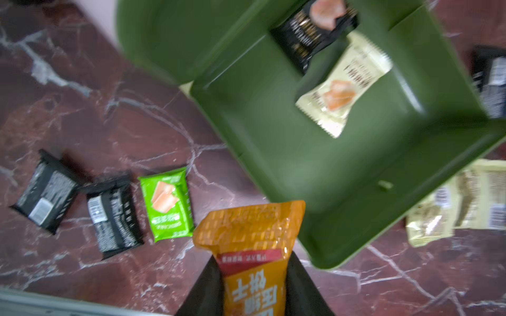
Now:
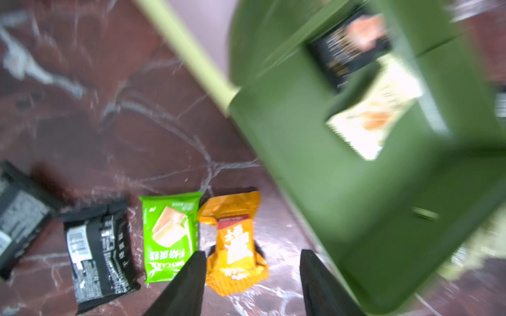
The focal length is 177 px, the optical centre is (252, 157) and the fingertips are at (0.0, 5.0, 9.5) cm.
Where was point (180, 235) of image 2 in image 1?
[173, 203]
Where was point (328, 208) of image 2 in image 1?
[299, 183]
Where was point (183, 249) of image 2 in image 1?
[177, 213]
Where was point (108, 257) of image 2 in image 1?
[118, 219]
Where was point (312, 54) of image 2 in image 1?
[277, 39]
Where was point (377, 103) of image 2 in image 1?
[340, 82]
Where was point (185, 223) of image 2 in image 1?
[175, 193]
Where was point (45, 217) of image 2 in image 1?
[73, 190]
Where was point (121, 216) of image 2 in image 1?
[125, 189]
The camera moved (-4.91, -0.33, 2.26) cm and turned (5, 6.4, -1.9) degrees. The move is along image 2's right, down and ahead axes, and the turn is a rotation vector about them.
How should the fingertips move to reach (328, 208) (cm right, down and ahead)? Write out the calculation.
Same point in image 1: (299, 183)
Lens distortion: small
Corrected for the turn = (299, 183) rotated by (-5, -6.4, 1.9) degrees = (278, 199)
Parallax in x = 278 − 328 = -50 px
Pixels from centre = 278 − 252 = 26 px
Depth = (focal length × move right − pixels from centre × move ahead) ÷ parallax = (177 × (-4.91) − 26 × 2.26) ÷ (-50) = (-869.07 − 58.76) ÷ (-50) = -927.83 ÷ (-50) = 18.6 cm
Right of the camera ≈ 8.0 cm
Down from the camera ≈ 5.1 cm
From the fingertips = (right, down, depth) − fingertips = (8.0, 5.1, 18.6) − (0.0, 5.0, 9.5) = (8.0, 0.1, 9.1) cm
If I closed now, would that point be between the fingertips? no
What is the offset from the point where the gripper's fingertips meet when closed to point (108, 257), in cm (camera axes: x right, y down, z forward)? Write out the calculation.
Same point in image 1: (118, 219)
Lens distortion: small
Corrected for the turn = (118, 219) rotated by (-5, -6.4, 1.9) degrees = (75, 239)
Parallax in x = 75 − 108 = -33 px
Pixels from centre = 75 − 252 = -177 px
Depth = (focal length × move right − pixels from centre × move ahead) ÷ parallax = (177 × (-4.91) − (-177) × 2.26) ÷ (-33) = (-869.07 − (-400.02)) ÷ (-33) = -469.05 ÷ (-33) = 14.2 cm
Right of the camera ≈ -11.6 cm
Down from the camera ≈ 7.6 cm
From the fingertips = (right, down, depth) − fingertips = (-11.6, 7.6, 14.2) − (0.0, 5.0, 9.5) = (-11.6, 2.6, 4.7) cm
If I closed now, would that point be between the fingertips? no
